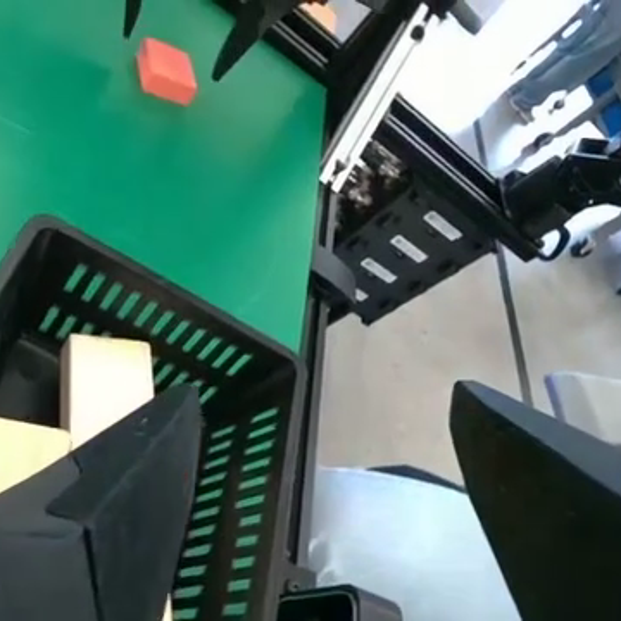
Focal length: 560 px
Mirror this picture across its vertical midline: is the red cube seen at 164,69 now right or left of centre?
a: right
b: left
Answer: a
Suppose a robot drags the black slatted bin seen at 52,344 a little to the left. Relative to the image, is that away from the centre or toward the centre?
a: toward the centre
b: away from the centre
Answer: b
